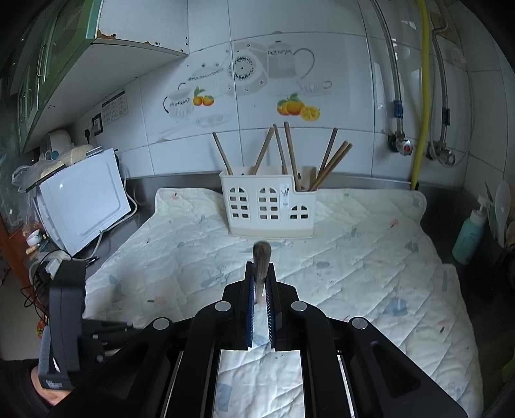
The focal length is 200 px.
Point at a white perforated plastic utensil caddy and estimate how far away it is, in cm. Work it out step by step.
Pixel: (263, 205)
Opposite edges: (224, 202), (315, 202)
Apparent size = 315 − 224 = 91 px
Physical size ≈ 18.6 cm
Distance from the camera = focal length × physical size ÷ apparent size = 200 × 18.6 ÷ 91 = 40.9 cm
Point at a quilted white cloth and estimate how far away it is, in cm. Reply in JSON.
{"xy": [369, 261], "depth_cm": 32.6}
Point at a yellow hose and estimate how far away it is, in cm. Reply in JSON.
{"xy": [415, 180], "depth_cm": 36.9}
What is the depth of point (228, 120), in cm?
45.4
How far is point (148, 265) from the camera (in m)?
0.369
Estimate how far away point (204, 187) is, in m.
0.543
